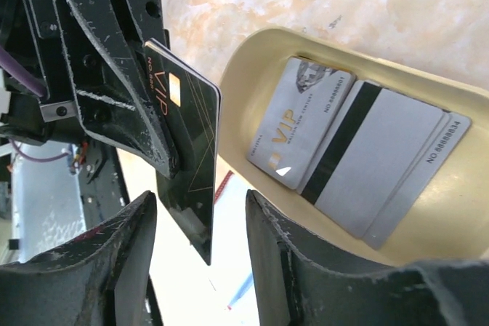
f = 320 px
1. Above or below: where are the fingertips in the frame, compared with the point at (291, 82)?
below
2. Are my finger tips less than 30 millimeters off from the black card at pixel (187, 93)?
no
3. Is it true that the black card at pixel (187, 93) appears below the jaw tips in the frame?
no
